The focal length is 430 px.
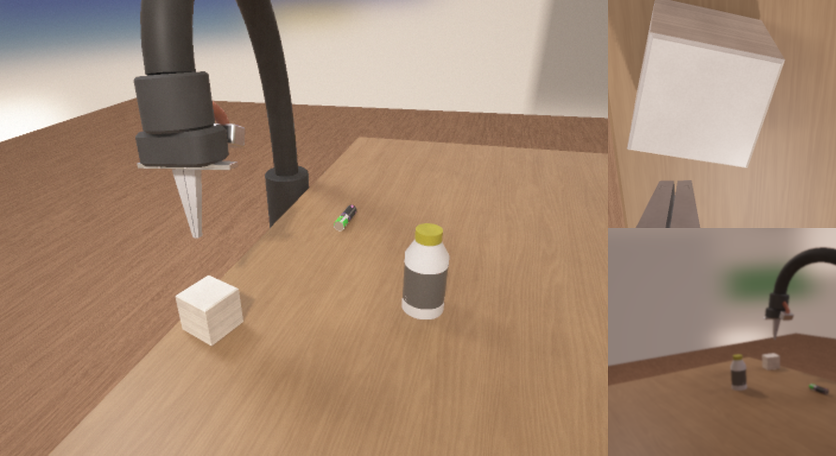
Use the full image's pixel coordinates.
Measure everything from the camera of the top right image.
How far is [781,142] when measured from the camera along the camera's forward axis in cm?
24.1

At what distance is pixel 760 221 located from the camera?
269 millimetres

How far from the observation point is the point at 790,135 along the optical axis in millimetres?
239

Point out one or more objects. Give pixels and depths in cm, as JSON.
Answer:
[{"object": "block", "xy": [704, 85], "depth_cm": 16.0}]

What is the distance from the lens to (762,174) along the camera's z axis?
0.823ft

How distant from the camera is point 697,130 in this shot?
0.559 ft

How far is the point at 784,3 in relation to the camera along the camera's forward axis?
200 millimetres

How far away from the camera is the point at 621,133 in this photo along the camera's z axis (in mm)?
227

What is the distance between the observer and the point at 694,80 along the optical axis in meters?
0.159
